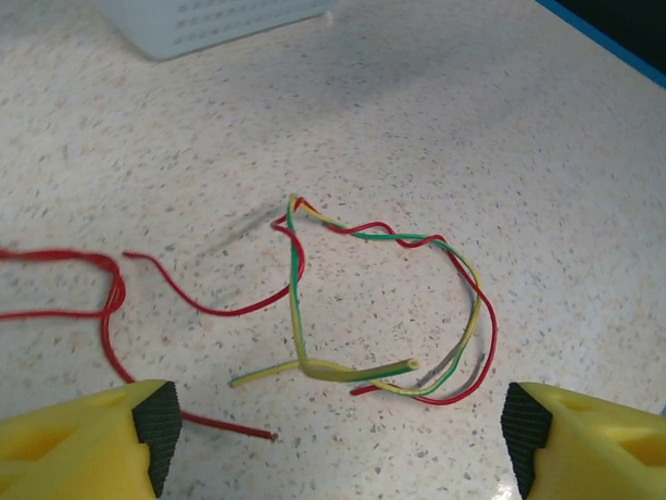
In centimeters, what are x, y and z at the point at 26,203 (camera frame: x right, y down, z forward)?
(-16.1, -2.4, 22.1)

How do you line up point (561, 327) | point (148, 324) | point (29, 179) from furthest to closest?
point (561, 327), point (29, 179), point (148, 324)

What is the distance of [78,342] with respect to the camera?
19.1 cm

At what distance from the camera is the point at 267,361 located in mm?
207

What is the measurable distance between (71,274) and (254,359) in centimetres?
10.0

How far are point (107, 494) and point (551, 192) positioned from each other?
0.35 metres

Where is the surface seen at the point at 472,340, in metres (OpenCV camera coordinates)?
(0.080, 0.052, 0.242)

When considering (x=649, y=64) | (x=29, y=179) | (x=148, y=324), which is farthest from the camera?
(x=649, y=64)

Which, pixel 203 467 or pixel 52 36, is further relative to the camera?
pixel 52 36

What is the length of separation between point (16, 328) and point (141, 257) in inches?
2.42

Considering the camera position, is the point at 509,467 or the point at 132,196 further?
the point at 132,196

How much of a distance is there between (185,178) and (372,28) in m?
0.26

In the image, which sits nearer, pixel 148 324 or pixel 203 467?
pixel 203 467

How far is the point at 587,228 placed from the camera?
32.0cm

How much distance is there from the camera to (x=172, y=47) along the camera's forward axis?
11.54 inches

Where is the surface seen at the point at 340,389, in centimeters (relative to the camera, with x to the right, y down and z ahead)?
(0.4, 6.9, 20.8)

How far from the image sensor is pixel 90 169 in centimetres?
24.2

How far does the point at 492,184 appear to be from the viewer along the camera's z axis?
322 millimetres

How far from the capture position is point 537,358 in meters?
0.24

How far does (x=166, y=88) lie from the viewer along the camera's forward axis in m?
0.29

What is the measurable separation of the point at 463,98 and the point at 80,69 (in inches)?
11.92

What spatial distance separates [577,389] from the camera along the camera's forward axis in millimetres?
240

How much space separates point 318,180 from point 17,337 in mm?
182
